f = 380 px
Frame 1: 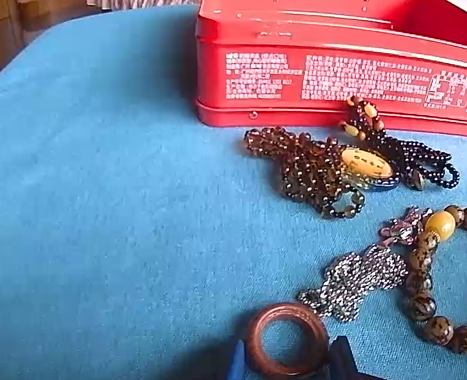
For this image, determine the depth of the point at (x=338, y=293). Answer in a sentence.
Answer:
Its depth is about 13 cm.
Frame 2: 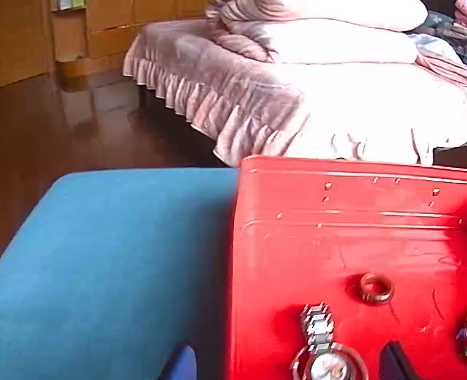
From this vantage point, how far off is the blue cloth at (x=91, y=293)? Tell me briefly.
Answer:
26 cm, roughly.
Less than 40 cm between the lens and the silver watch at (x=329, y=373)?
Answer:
yes
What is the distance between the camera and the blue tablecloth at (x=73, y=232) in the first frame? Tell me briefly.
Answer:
Estimated at 16 cm.
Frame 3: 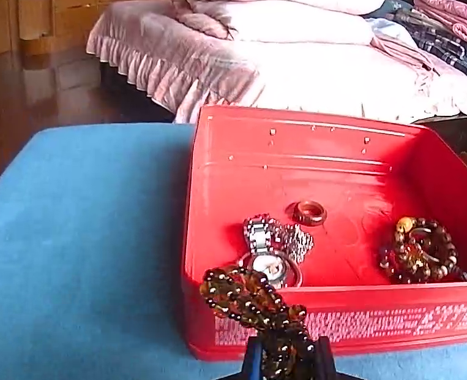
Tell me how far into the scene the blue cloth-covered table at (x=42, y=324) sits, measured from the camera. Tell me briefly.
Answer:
Depth: 22 cm.
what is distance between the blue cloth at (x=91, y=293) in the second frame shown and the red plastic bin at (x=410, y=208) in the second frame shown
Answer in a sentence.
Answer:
My estimate is 28 cm.
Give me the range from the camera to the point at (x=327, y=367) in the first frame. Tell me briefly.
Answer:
11 cm or so.
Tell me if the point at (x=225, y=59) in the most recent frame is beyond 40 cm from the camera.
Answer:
yes
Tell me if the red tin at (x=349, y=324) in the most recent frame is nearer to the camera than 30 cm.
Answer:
yes
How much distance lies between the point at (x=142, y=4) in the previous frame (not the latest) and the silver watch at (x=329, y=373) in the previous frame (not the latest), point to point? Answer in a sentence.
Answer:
The distance is about 329 cm.
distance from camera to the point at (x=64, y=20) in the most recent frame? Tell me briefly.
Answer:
Depth: 274 cm.
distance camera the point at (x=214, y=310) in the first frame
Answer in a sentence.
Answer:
It's 13 cm away.
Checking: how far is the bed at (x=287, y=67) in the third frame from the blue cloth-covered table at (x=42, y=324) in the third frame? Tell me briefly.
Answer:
Somewhere around 89 cm.
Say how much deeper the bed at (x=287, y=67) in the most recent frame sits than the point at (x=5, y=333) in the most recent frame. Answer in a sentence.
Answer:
The bed at (x=287, y=67) in the most recent frame sits 75 cm further back.
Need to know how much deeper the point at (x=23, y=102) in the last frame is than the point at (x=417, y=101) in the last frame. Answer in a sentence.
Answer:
The gap is 72 cm.
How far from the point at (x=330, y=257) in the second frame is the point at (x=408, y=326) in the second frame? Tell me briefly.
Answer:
Just about 8 cm.
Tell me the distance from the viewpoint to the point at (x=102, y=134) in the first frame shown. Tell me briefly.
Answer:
About 22 cm from the camera.
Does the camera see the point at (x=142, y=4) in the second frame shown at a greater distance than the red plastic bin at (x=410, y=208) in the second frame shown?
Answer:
yes
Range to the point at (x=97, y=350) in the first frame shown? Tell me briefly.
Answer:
Maybe 12 cm.
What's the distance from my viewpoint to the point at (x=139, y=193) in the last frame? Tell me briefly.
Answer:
34 cm from the camera.
